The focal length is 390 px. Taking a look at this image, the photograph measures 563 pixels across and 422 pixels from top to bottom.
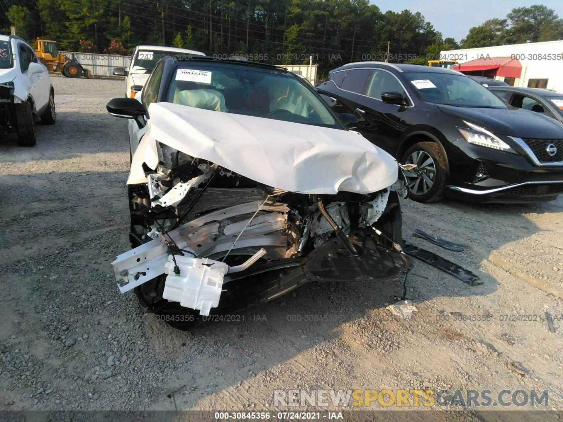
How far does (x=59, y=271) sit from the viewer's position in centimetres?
311

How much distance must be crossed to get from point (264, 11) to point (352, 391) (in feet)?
222

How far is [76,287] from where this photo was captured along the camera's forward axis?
292 cm

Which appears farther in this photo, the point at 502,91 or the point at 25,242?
the point at 502,91

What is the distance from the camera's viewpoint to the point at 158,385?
2137 mm

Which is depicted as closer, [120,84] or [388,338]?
[388,338]

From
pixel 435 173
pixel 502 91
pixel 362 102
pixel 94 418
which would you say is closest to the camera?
pixel 94 418

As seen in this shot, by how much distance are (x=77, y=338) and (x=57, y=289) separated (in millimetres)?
640

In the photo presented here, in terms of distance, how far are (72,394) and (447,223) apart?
13.8ft

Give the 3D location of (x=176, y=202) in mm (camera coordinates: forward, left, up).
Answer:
(2301, 626, 50)

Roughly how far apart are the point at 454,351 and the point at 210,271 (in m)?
1.71

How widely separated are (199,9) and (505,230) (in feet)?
207

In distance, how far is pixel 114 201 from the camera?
4.63 m

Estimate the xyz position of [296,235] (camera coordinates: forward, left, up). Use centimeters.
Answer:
(272, -11, -17)

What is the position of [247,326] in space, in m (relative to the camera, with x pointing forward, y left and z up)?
(2.68, 0.23, -0.80)

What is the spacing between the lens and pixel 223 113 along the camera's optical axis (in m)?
2.93

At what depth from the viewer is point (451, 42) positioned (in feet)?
255

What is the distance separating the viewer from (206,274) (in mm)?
2230

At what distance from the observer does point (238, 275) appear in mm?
2404

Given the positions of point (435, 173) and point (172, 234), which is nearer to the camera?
point (172, 234)

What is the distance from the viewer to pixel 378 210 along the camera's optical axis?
109 inches

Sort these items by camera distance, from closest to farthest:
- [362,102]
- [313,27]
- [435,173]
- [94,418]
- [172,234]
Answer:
[94,418] < [172,234] < [435,173] < [362,102] < [313,27]

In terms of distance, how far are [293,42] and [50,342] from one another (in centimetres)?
6382
